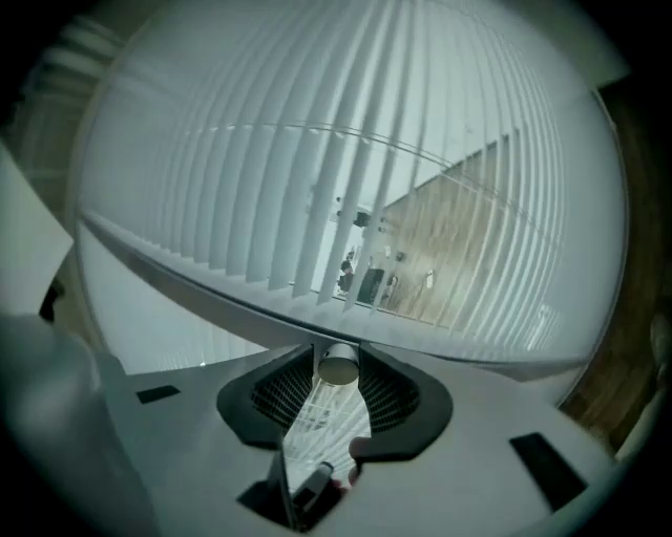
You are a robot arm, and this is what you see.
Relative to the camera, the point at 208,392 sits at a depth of 0.043 m.
